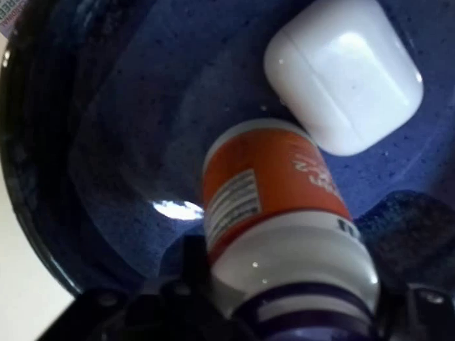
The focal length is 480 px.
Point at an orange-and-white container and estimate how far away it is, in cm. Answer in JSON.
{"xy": [294, 247], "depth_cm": 13.9}
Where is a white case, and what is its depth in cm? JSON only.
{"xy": [346, 72], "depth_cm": 17.3}
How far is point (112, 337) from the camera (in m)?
0.11
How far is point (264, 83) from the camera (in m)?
0.19
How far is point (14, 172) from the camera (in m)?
0.15
